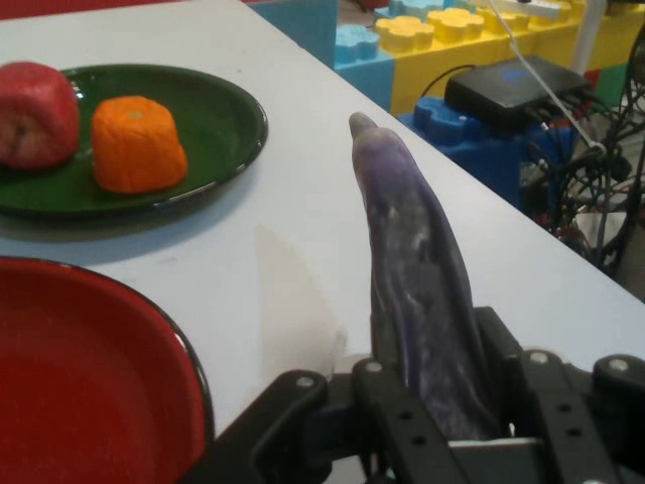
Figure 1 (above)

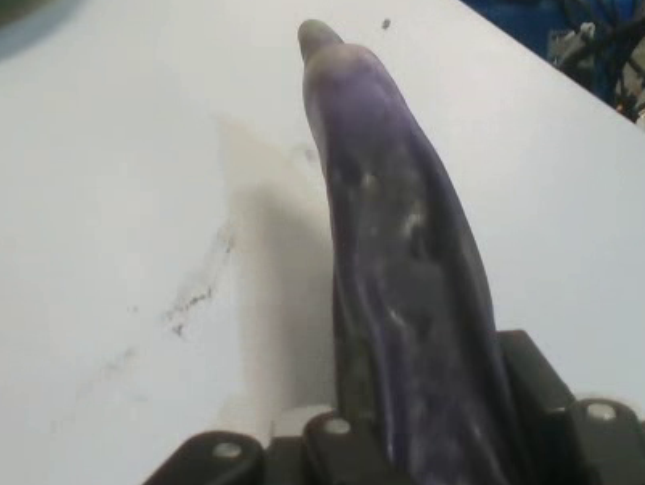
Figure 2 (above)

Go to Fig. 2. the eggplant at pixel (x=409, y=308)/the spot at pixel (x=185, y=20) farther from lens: The spot at pixel (x=185, y=20)
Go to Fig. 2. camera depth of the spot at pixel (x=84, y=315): 10.1 in
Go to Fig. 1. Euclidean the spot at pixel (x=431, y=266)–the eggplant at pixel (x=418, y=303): 0.6 in
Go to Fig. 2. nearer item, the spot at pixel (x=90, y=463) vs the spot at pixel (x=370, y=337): The spot at pixel (x=370, y=337)
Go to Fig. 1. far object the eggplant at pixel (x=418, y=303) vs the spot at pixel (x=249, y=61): The spot at pixel (x=249, y=61)
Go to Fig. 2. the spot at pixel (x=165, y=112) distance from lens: 13.2 in
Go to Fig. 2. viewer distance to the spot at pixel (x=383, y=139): 8.2 in
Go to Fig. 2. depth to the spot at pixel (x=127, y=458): 8.8 in
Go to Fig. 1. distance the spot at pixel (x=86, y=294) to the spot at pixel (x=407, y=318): 7.3 in
